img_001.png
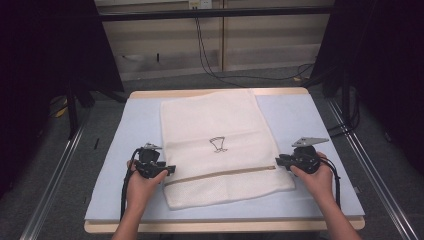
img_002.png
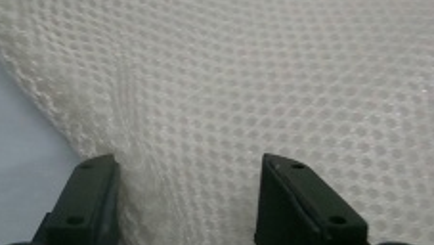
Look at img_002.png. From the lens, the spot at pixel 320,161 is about 0.130 m away.
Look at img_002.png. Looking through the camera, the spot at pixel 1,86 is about 0.120 m away.
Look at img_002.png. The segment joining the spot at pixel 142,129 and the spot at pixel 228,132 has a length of 0.026 m.
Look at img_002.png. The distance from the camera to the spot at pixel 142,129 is 0.119 m.
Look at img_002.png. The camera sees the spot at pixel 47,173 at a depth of 0.112 m.
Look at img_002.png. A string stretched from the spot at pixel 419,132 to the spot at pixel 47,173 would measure 0.131 m.
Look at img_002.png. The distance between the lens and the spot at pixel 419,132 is 0.163 m.
